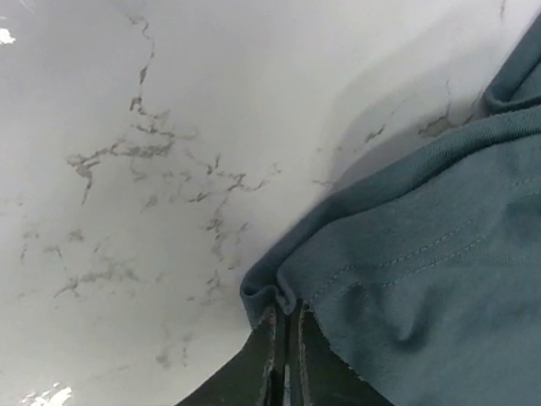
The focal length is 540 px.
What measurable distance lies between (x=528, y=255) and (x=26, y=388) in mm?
159

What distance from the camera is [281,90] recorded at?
140mm

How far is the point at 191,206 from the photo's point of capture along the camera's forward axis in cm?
13.8

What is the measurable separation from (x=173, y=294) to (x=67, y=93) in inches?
2.17

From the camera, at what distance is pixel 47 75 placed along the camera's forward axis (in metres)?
0.12

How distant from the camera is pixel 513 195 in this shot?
0.558 feet

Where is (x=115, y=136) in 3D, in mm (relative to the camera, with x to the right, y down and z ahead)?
(-36, -15, 128)

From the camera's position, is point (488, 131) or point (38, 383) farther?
point (488, 131)

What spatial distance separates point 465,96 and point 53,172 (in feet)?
0.38

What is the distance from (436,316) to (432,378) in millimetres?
23

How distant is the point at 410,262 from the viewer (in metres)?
0.17

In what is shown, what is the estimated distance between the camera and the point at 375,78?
0.15 m

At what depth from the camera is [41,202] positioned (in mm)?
125

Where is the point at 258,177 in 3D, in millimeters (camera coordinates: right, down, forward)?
(-3, -6, 142)

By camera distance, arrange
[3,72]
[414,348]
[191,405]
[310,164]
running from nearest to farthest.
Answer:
[191,405] → [3,72] → [310,164] → [414,348]

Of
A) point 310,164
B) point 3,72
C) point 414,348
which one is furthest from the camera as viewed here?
point 414,348

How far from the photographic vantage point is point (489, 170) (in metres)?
0.16

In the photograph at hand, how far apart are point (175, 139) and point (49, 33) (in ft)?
0.11

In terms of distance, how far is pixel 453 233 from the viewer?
0.17 meters

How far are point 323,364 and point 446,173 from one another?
3.29 inches

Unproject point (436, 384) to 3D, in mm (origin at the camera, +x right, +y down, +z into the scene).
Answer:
(59, 64, 181)

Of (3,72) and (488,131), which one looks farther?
(488,131)

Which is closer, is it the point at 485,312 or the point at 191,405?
the point at 191,405
